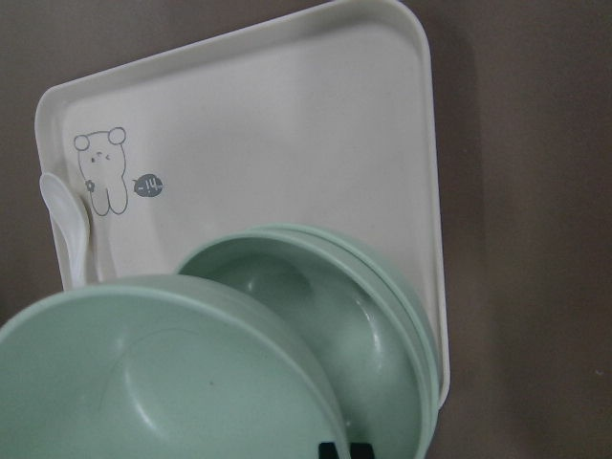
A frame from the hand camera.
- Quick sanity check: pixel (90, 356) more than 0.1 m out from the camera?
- Yes
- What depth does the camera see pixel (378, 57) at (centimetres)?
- 22 cm
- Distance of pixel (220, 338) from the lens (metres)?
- 0.19 m
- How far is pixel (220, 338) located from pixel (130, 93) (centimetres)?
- 20 cm
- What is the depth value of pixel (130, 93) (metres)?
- 0.31 m
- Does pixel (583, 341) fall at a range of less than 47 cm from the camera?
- Yes
